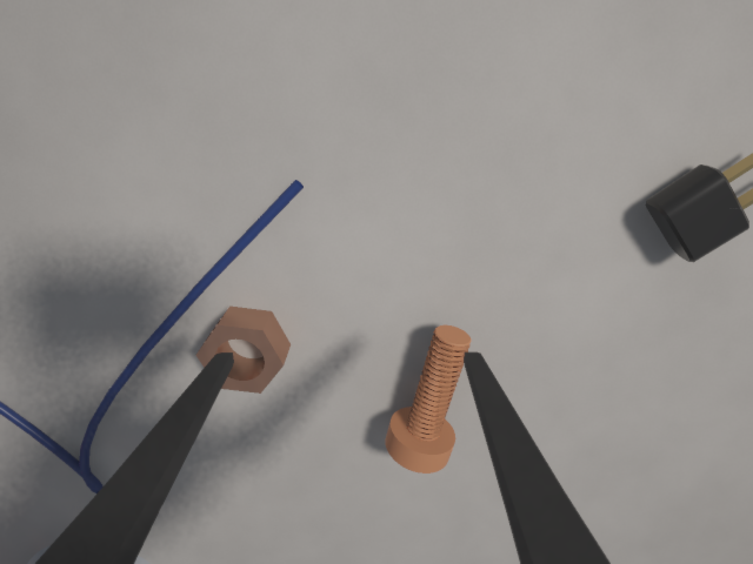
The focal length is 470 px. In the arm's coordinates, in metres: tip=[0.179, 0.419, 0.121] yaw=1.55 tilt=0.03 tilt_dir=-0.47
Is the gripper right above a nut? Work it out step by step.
Nut: at (257, 333)
Spot straight below the gripper: (360, 268)
Gap right in the image ≈ -0.042 m
Gap up in the image ≈ -0.021 m
Image right, in the arm's axes = (cos(yaw), sin(yaw)) = (cos(1.55), sin(1.55)) = (0.021, 1.000)
Image up, in the arm's axes = (-sin(yaw), cos(yaw)) = (-1.000, 0.021)
Move = gap right × image right + gap up × image up = -0.042 × (0.021, 1.000) + (-0.021) × (-1.000, 0.021) = (0.020, -0.042) m
New position = tip + move = (0.179, 0.419) + (0.020, -0.042) = (0.199, 0.377) m
Distance to move = √(0.020² + (-0.042)²) = 0.047 m
Lined up (within 0.02 m)? 0.047 ≥ 0.02, so no
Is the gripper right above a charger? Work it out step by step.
Charger: at (701, 209)
Spot straight below the gripper: (360, 268)
Gap right in the image ≈ 0.124 m
Gap up in the image ≈ 0.030 m
Image right, in the arm's axes = (cos(yaw), sin(yaw)) = (cos(1.55), sin(1.55)) = (0.021, 1.000)
Image up, in the arm's axes = (-sin(yaw), cos(yaw)) = (-1.000, 0.021)
Move = gap right × image right + gap up × image up = 0.124 × (0.021, 1.000) + 0.030 × (-1.000, 0.021) = (-0.027, 0.125) m
New position = tip + move = (0.179, 0.419) + (-0.027, 0.125) = (0.152, 0.544) m
Distance to move = √((-0.027)² + 0.125²) = 0.128 m
Lined up (within 0.02 m)? 0.128 ≥ 0.02, so no
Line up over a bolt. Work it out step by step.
Bolt: at (430, 407)
Spot straight below the gripper: (360, 268)
Gap right in the image ≈ 0.030 m
Gap up in the image ≈ -0.054 m
Image right, in the arm's axes = (cos(yaw), sin(yaw)) = (cos(1.55), sin(1.55)) = (0.021, 1.000)
Image up, in the arm's axes = (-sin(yaw), cos(yaw)) = (-1.000, 0.021)
Move = gap right × image right + gap up × image up = 0.030 × (0.021, 1.000) + (-0.054) × (-1.000, 0.021) = (0.055, 0.029) m
New position = tip + move = (0.179, 0.419) + (0.055, 0.029) = (0.234, 0.448) m
Distance to move = √(0.055² + 0.029²) = 0.062 m
Lined up before moving (within 0.02 m)? 0.062 ≥ 0.02, so no
